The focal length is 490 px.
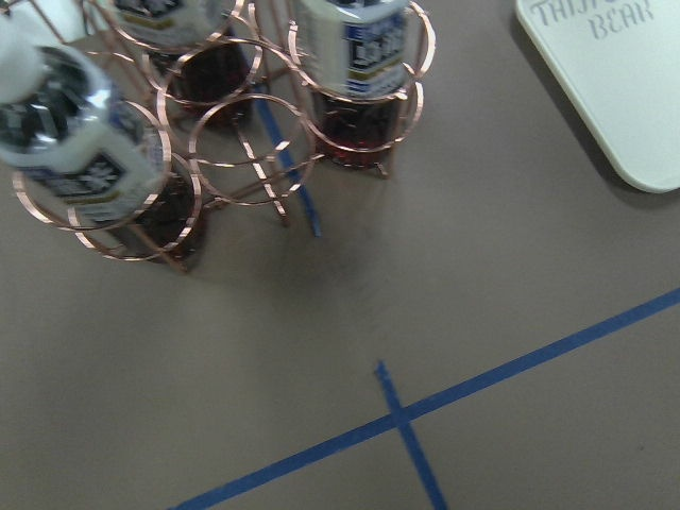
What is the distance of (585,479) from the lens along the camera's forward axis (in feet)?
1.116

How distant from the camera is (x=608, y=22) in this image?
435 mm

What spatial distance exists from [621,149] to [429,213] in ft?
0.543

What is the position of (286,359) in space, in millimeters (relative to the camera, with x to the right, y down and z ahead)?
(-40, 75, 363)

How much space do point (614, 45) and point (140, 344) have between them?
465mm

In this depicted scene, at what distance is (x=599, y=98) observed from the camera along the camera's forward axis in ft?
1.364

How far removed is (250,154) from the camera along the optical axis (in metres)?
0.408

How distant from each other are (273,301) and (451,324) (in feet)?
0.442

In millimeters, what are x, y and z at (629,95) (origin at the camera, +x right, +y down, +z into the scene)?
(244, -138, 416)

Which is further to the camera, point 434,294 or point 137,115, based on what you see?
point 434,294

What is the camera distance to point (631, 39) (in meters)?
0.431

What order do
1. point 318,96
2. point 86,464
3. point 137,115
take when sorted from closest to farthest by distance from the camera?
1. point 137,115
2. point 318,96
3. point 86,464

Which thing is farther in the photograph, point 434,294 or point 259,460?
point 434,294

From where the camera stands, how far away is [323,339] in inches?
14.45

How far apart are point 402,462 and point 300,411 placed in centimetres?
7.9

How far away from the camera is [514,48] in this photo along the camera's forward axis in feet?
1.435

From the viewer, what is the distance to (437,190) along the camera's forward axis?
0.400m

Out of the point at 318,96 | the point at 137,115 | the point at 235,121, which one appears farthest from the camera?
the point at 235,121

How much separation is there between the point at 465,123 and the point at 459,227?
9.4 cm

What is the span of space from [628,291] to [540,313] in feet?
0.234

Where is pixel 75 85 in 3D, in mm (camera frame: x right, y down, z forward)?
(-114, -74, 213)

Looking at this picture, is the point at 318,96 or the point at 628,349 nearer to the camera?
the point at 318,96

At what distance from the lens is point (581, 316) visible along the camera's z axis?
1.219 ft
